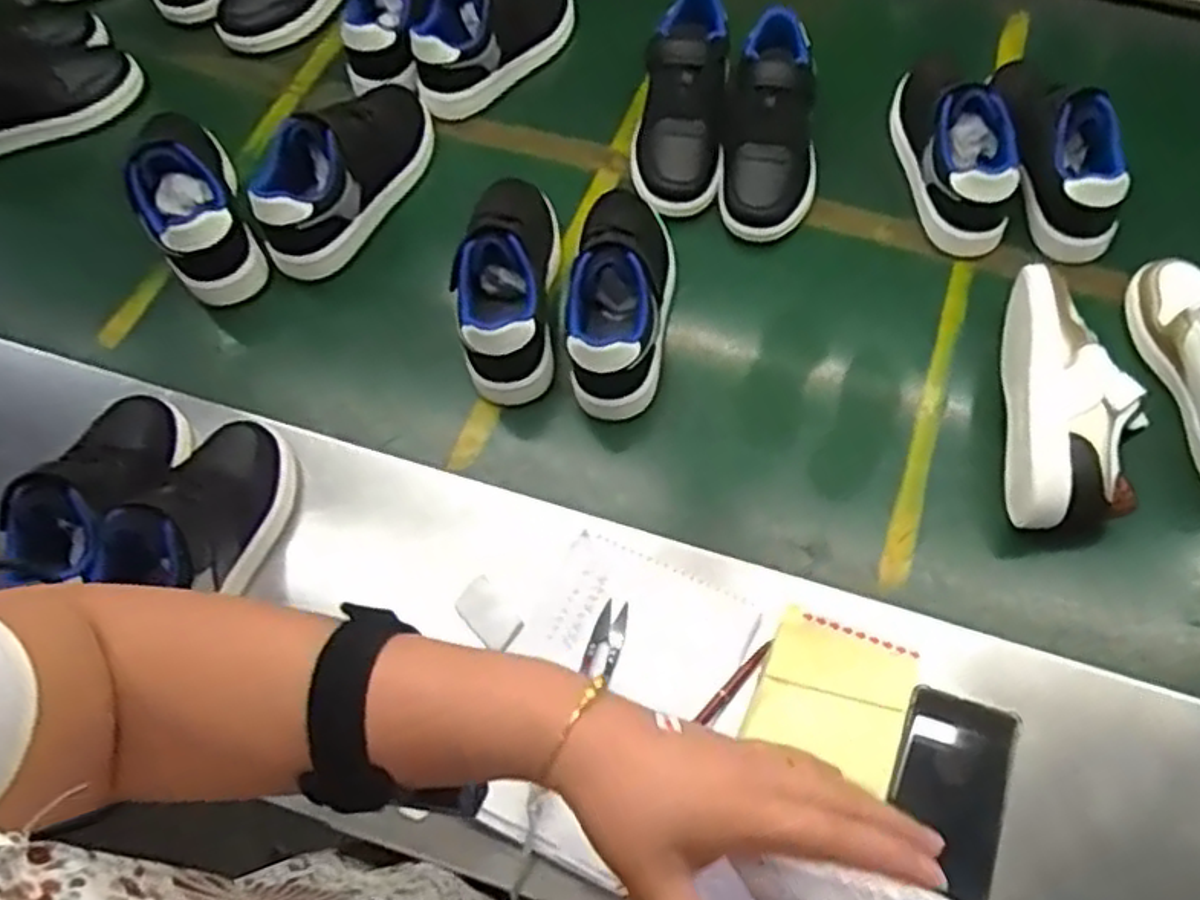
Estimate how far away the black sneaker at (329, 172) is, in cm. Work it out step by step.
Edges: (416, 94), (272, 263)
Real span across the view ≈ 20.7 cm
Apparent span = √((416 − 272)² + (263 − 94)²) = 222 px
Focal length ≈ 870 px
Depth = focal length × real span ÷ apparent span = 870 × 20.7 ÷ 222 = 81.1 cm
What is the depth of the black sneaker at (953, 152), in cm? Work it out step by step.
Edges: (922, 67), (985, 256)
Real span across the view ≈ 18.7 cm
Apparent span = √((985 − 922)² + (256 − 67)²) = 199 px
Depth = focal length × real span ÷ apparent span = 870 × 18.7 ÷ 199 = 81.8 cm
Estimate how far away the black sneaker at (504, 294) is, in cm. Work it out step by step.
Edges: (510, 179), (501, 408)
Real span across the view ≈ 20.0 cm
Apparent span = √((510 − 501)² + (408 − 179)²) = 229 px
Depth = focal length × real span ÷ apparent span = 870 × 20.0 ÷ 229 = 76.0 cm
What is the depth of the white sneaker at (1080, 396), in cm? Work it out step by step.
Edges: (1039, 262), (1050, 532)
Real span across the view ≈ 22.0 cm
Apparent span = √((1050 − 1039)² + (532 − 262)²) = 270 px
Depth = focal length × real span ÷ apparent span = 870 × 22.0 ÷ 270 = 70.9 cm
